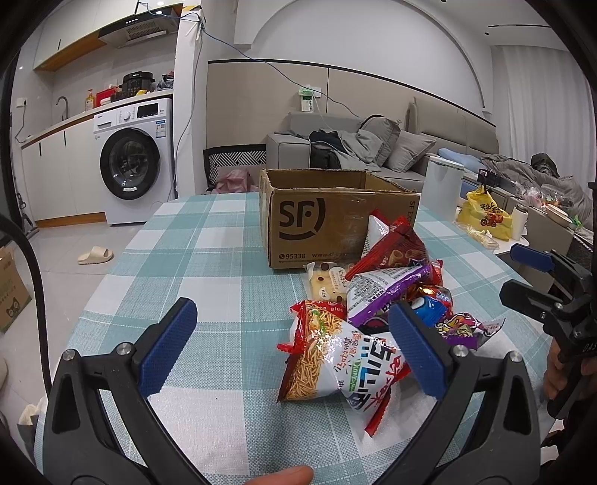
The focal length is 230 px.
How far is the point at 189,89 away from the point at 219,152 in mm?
1006

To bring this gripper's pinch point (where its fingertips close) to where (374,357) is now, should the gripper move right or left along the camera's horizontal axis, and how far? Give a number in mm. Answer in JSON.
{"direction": "right", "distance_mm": 65}

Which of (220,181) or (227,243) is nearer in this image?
(227,243)

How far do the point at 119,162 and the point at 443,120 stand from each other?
3723 mm

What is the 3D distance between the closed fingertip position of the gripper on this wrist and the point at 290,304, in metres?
0.183

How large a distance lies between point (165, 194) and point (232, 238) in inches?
57.71

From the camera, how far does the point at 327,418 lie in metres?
0.162

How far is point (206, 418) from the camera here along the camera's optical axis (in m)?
0.151

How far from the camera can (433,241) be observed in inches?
19.44

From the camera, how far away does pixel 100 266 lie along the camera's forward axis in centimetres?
113.2

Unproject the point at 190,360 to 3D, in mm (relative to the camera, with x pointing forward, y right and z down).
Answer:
(209, -112, 140)

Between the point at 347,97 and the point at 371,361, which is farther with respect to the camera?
the point at 347,97

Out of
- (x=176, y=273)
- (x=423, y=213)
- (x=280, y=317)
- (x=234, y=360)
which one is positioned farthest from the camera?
(x=423, y=213)

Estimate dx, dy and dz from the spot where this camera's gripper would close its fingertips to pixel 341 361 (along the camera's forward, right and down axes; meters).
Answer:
(0.024, 0.039, 0.063)

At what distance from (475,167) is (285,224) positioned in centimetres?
291.6

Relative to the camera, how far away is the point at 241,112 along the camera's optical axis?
2202 millimetres

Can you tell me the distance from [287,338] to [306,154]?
1.388 meters

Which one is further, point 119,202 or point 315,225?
point 119,202

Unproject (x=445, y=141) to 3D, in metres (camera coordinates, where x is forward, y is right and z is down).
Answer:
(2.406, 2.079, -1.260)

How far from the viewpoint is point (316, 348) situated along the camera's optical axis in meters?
0.166

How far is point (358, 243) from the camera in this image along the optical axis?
0.355 m

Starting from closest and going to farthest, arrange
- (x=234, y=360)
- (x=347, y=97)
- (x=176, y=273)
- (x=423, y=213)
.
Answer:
(x=234, y=360) → (x=176, y=273) → (x=423, y=213) → (x=347, y=97)

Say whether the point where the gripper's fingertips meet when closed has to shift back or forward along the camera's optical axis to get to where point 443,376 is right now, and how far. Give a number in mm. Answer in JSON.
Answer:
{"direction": "back", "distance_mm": 78}

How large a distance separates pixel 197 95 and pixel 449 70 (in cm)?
343.9

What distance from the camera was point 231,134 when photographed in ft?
7.542

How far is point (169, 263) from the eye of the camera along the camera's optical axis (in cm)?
36.6

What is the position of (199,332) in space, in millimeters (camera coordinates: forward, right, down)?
(247, -114, 121)
